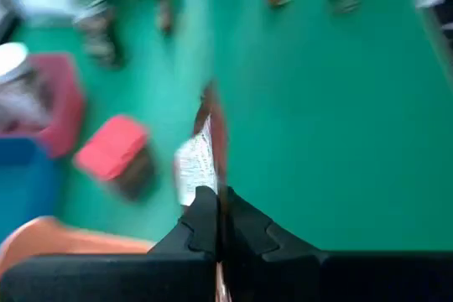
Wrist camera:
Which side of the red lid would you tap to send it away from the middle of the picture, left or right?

right

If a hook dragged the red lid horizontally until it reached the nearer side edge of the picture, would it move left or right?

left

